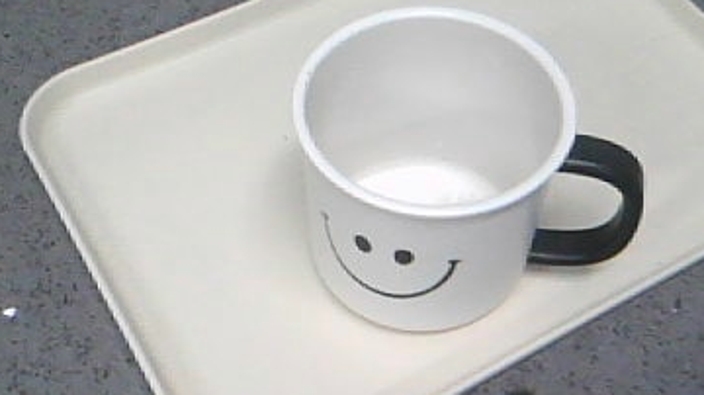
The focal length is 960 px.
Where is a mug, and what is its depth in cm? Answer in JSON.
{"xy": [437, 120], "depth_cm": 38.1}
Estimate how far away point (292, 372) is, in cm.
35.7
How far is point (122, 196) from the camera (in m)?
0.400
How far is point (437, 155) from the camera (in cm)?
39.6
